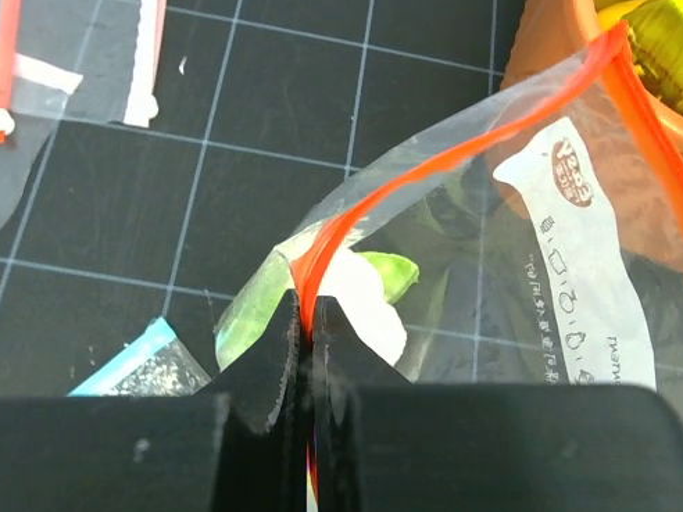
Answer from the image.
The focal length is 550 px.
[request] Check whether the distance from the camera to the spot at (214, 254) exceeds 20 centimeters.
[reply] yep
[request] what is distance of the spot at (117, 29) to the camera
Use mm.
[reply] 396 millimeters
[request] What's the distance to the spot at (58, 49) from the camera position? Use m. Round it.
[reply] 0.38 meters
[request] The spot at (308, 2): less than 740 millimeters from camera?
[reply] yep
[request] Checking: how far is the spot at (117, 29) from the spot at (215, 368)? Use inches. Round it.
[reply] 10 inches
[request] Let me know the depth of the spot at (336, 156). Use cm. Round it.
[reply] 40 centimeters
